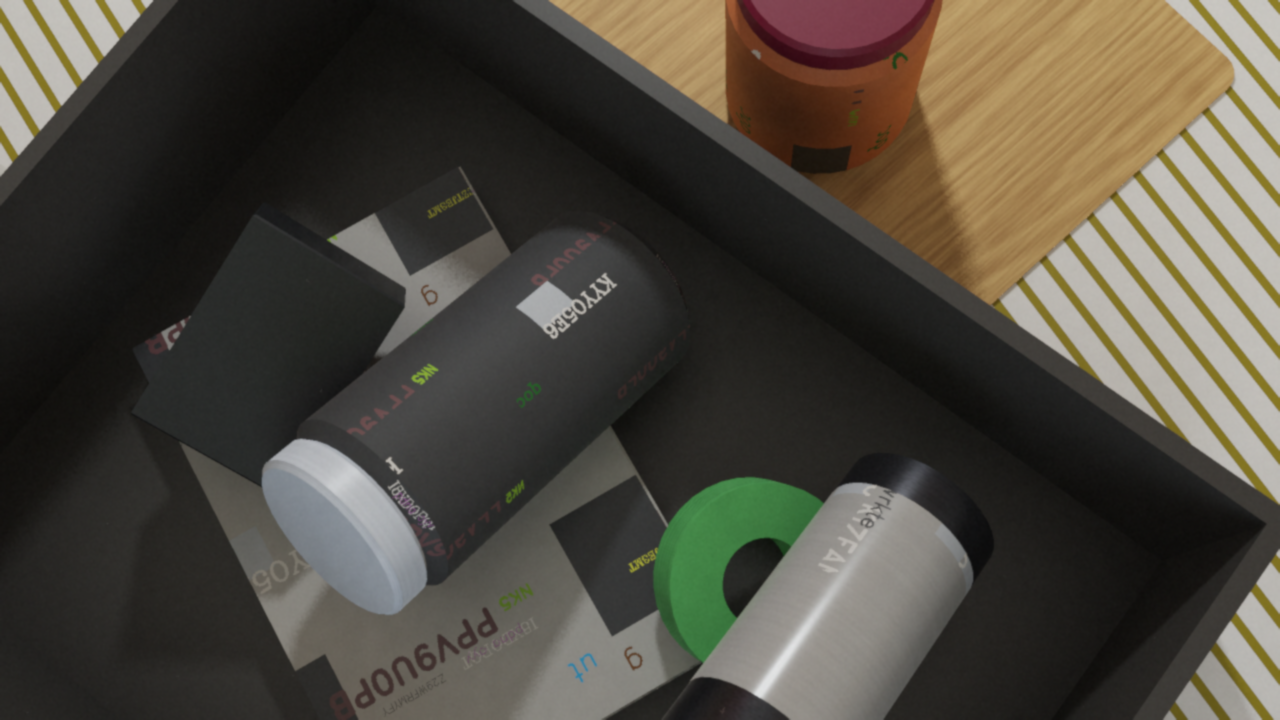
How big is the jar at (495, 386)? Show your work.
Physical span ≈ 16.2 cm
Endpoints: (308, 562), (649, 243)
Span in the image = √((649 - 308)² + (562 - 243)²) = 467 px
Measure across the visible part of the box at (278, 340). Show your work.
Physical span ≈ 8.7 cm
Endpoints: (208, 456), (337, 246)
Span in the image = √((337 - 208)² + (456 - 246)²) = 246 px
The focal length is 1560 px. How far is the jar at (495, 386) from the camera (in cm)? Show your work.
Distance = focal length · physical span / span in the image = 1560 · 16.2 / 467 = 54.1 cm
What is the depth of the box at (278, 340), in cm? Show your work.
Distance = focal length · physical span / span in the image = 1560 · 8.7 / 246 = 55.2 cm
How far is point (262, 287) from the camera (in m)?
0.538
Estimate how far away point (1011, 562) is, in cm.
58.7
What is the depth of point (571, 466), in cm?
58.3
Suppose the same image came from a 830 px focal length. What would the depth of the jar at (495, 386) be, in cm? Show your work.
Distance = focal length · physical span / span in the image = 830 · 16.2 / 467 = 28.8 cm
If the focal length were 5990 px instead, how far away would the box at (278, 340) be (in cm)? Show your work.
Distance = focal length · physical span / span in the image = 5990 · 8.7 / 246 = 211.8 cm
